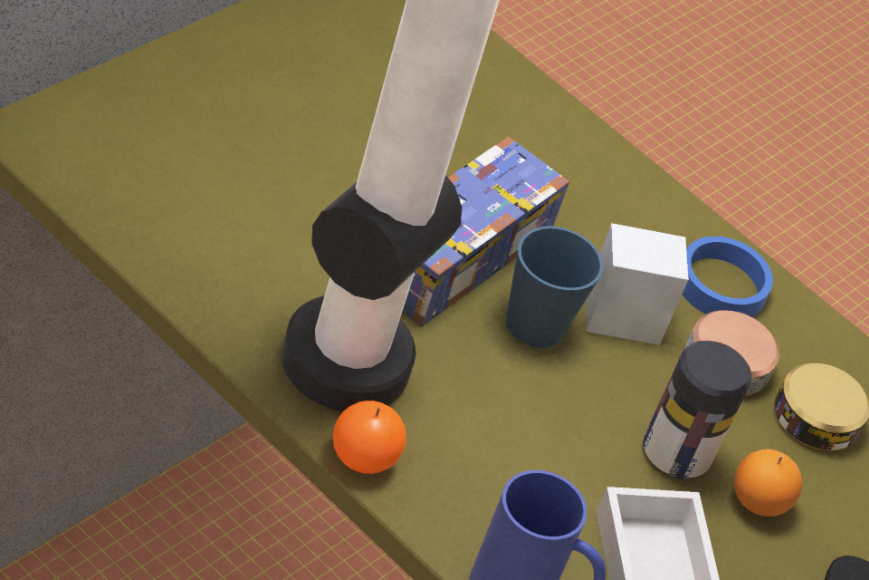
- If I'm looking through this camera, how far away is the can at (696, 409), in feet? Roughly is fine. Spell it out.
- seven feet
- Camera-to-point (352, 391) range, in feet? Roughly is fine. Spell it out.
- seven feet
- Give me the range from the camera to the cup at (550, 284). Report lengths in feet. Roughly is fine. Spell it out.
- seven feet
- Which of the box at (489, 227) and point (438, 131) is at the front, depth-wise?
- point (438, 131)
- which one is more distant point (239, 118) or point (404, 86)
- point (239, 118)
- Camera-wise, point (462, 364) or point (782, 227), which is closer?
- point (462, 364)
- Need depth of point (512, 225) from the camera. Report lengths in feet. Roughly is fine. Spell it out.
- seven feet
